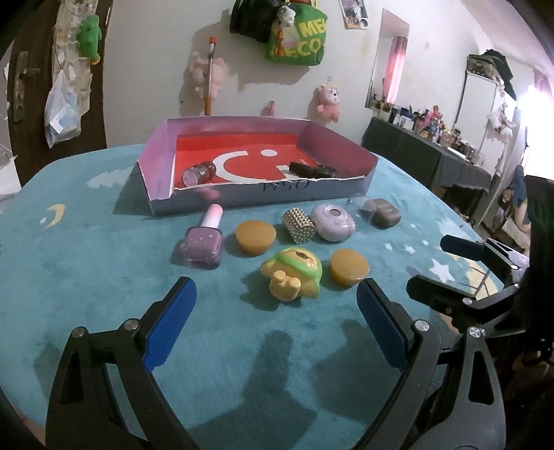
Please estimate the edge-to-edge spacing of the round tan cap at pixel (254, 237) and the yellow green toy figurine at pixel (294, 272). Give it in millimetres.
27
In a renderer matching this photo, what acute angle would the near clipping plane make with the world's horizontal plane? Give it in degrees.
52
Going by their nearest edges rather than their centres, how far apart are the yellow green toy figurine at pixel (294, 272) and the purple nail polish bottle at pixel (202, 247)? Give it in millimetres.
37
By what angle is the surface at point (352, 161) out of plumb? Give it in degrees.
1
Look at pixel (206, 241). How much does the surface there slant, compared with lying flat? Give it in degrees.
4
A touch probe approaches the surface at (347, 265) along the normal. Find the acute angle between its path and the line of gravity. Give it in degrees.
2
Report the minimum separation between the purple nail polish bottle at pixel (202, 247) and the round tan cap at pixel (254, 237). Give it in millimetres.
13
